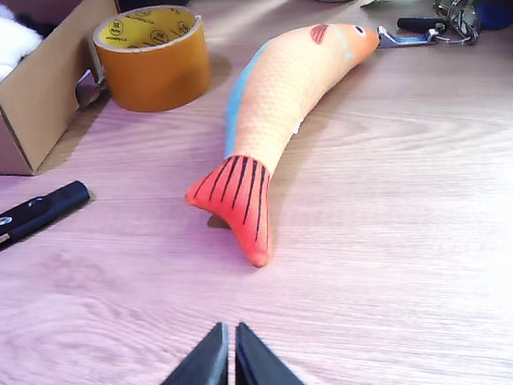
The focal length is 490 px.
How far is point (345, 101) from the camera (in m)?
0.370
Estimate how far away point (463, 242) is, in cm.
26.1
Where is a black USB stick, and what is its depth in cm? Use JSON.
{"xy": [31, 214], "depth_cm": 30.2}
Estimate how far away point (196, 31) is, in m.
0.369
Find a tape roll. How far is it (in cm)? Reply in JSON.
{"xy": [149, 57], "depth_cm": 35.9}
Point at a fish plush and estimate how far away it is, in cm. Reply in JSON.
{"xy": [286, 103], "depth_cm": 30.5}
